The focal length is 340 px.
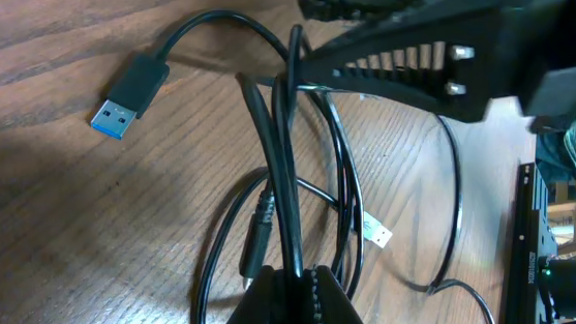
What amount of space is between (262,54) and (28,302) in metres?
0.159

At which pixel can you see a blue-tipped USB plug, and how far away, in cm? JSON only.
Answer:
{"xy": [128, 97], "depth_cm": 13.7}

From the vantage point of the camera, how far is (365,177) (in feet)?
0.797

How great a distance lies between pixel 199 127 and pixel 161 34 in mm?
47

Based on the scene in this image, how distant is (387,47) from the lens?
11.8cm

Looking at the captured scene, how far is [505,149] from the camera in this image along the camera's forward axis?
488 mm

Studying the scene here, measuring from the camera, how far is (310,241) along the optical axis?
19.5 centimetres

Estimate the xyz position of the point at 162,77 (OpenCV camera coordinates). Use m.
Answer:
(-0.054, -0.037, 0.147)

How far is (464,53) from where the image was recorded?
11.2cm

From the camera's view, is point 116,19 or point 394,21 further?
point 116,19

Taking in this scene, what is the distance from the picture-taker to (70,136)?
0.417ft

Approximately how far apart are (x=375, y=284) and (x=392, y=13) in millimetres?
174

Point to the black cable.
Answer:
(285, 166)

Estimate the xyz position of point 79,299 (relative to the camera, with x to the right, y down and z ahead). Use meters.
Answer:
(-0.073, 0.048, 0.118)

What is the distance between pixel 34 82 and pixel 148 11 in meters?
0.061

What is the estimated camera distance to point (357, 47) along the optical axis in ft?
0.404

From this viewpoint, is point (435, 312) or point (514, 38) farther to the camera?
point (435, 312)

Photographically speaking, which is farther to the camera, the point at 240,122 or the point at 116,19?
the point at 240,122

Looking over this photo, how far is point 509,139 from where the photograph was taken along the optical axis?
51.7 centimetres
